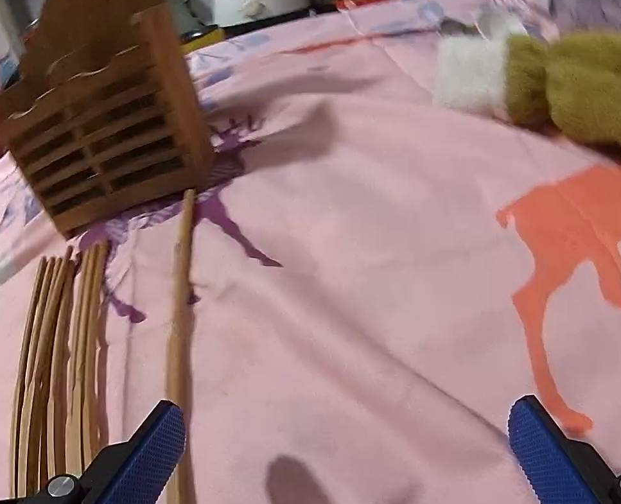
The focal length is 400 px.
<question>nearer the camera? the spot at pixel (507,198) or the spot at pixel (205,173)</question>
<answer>the spot at pixel (507,198)</answer>
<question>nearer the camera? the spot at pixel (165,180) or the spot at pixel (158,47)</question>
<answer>the spot at pixel (158,47)</answer>
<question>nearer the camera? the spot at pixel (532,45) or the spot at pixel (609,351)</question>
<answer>the spot at pixel (609,351)</answer>
